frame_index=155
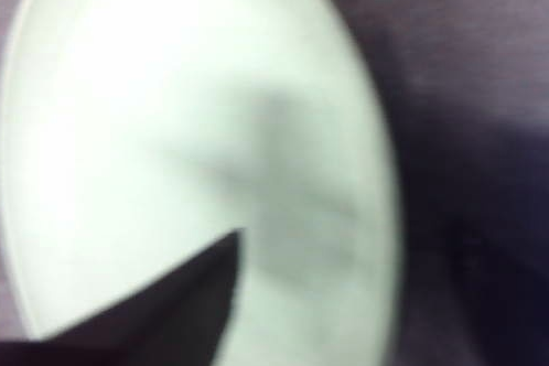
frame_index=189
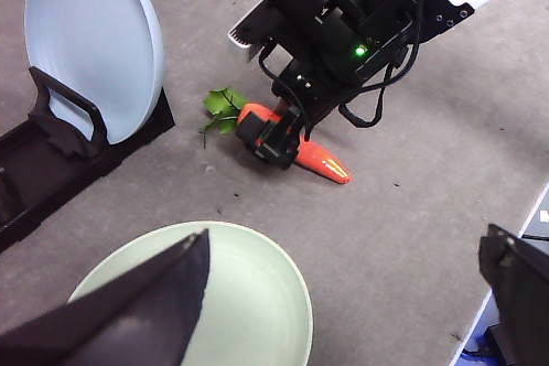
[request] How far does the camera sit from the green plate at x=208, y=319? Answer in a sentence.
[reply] I'd say 41.8cm.
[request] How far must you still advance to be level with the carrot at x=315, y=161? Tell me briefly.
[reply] About 36.2cm, forward only.
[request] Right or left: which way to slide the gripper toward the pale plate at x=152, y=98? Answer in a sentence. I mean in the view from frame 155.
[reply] It's left for the pale plate at x=152, y=98.
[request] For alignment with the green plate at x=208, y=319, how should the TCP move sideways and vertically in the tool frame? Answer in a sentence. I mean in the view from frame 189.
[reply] Go 11.5cm left and 21.3cm down.
